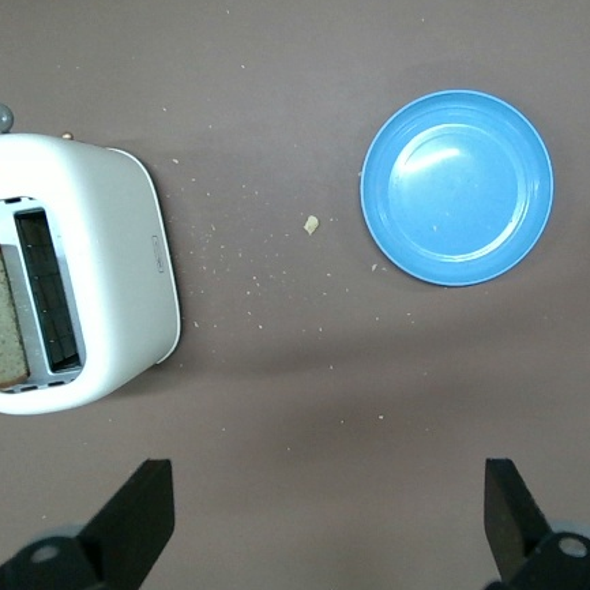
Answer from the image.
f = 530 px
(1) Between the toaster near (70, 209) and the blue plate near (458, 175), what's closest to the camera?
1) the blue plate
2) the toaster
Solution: 2) the toaster
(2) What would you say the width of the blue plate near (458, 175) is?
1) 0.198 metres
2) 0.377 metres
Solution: 1) 0.198 metres
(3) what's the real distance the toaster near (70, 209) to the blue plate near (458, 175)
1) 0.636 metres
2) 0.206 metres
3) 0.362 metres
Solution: 3) 0.362 metres
